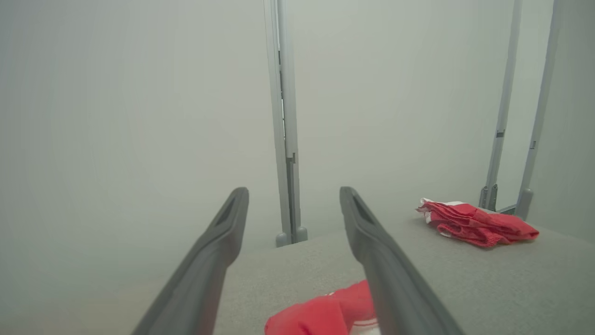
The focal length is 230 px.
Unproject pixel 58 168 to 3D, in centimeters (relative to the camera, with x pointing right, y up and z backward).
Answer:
(-54.3, -0.2, -50.0)

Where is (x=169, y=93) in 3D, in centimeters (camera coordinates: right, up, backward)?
(-30.8, 17.6, -55.3)

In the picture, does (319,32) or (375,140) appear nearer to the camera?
(319,32)

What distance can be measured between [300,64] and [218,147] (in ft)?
1.06

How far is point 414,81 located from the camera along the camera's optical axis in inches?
31.71

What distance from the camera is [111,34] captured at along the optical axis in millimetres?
490

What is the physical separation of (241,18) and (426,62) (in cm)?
62.9

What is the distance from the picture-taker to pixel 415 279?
61mm

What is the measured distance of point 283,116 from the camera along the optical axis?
2.212 ft

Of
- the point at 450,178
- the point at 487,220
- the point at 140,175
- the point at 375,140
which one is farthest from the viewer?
the point at 450,178

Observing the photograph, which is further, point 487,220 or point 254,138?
point 254,138

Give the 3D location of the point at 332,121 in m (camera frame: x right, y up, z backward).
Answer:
(0.108, 0.145, -0.728)

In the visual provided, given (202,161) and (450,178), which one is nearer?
(202,161)

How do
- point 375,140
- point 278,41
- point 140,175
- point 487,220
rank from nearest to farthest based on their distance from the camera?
point 487,220 < point 140,175 < point 278,41 < point 375,140

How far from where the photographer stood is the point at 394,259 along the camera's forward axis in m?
0.07

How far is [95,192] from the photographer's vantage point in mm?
536

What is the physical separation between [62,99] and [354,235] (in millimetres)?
683

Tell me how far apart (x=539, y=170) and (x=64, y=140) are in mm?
1676

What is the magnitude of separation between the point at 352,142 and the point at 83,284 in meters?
0.86

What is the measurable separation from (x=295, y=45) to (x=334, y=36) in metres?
0.12

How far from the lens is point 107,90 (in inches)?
19.96

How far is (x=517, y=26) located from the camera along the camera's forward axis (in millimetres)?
901

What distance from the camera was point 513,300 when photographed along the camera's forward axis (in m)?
0.28
